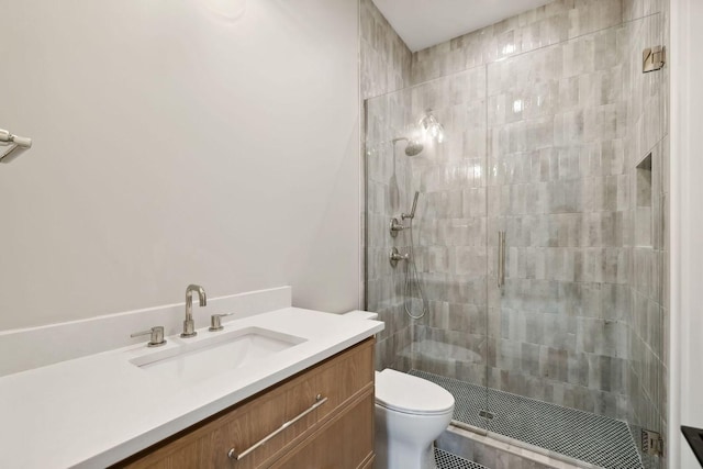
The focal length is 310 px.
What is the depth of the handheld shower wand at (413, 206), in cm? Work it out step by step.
Edge pixels: (419, 191), (402, 219)
True size ≈ 26.5 cm
Size in the image = √((419 − 402)² + (219 − 191)²) = 33 px
Distance from the camera = focal length × true size / size in the image = 310 × 26.5 / 33 = 248.9 cm
